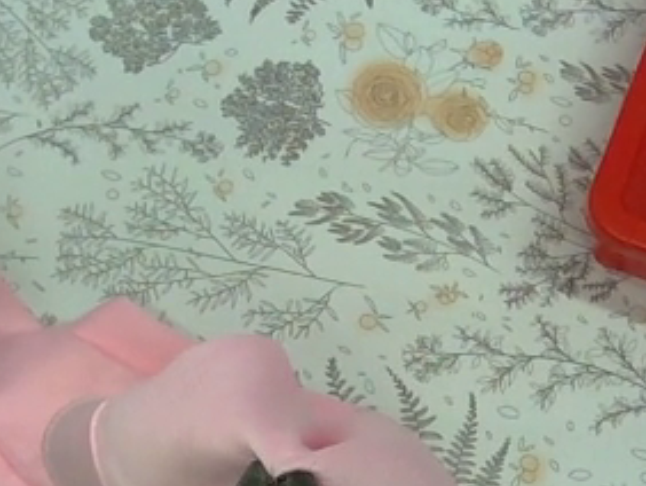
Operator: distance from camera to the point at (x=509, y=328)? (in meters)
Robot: About 0.455 meters from the camera.
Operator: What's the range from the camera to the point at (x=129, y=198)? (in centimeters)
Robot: 49.3 centimeters, roughly.
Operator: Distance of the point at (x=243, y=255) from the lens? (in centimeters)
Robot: Approximately 47.7 centimeters.
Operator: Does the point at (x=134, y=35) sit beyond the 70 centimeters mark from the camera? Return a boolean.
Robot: false
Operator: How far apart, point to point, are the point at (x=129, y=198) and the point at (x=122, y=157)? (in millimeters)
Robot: I get 25 millimeters.
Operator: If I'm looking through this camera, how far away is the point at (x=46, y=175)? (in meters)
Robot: Close to 0.501 meters.
